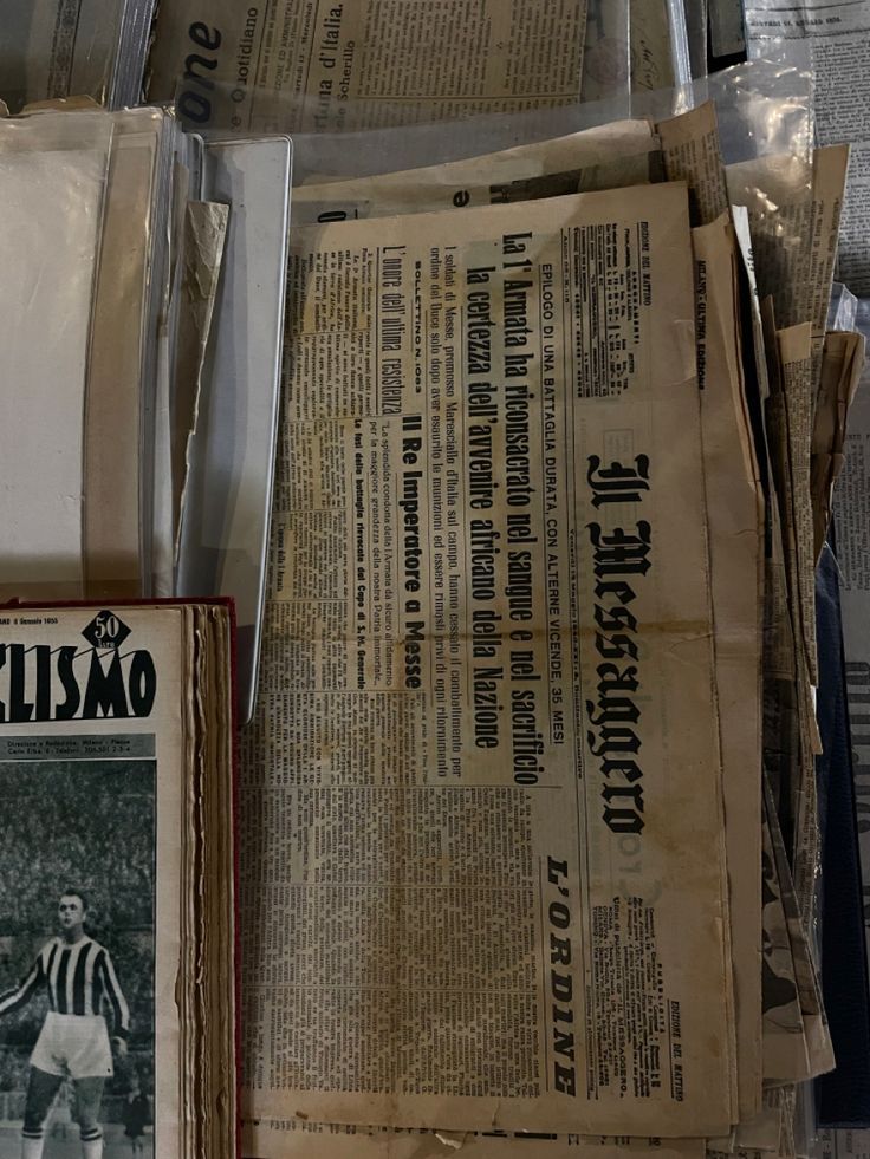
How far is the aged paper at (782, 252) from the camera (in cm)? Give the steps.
Edge pixels: (841, 145), (817, 335)
True span ≈ 10.8 cm
Span in the image = √((841 - 817)² + (335 - 145)²) = 192 px
Focal length ≈ 940 px
Depth = focal length × true span / span in the image = 940 × 10.8 / 192 = 52.9 cm
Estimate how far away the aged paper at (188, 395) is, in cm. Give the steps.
Edge pixels: (201, 200), (175, 555)
True span ≈ 20.5 cm
Span in the image = √((201 - 175)² + (555 - 200)²) = 356 px
Depth = focal length × true span / span in the image = 940 × 20.5 / 356 = 54.1 cm
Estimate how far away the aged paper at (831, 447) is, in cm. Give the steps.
Edge pixels: (852, 331), (814, 559)
True span ≈ 13.1 cm
Span in the image = √((852 - 814)² + (559 - 331)²) = 231 px
Depth = focal length × true span / span in the image = 940 × 13.1 / 231 = 53.3 cm
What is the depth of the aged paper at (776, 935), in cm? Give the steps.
Edge pixels: (763, 809), (767, 1084)
True span ≈ 14.5 cm
Span in the image = √((767 - 763)² + (1084 - 809)²) = 275 px
Depth = focal length × true span / span in the image = 940 × 14.5 / 275 = 49.6 cm
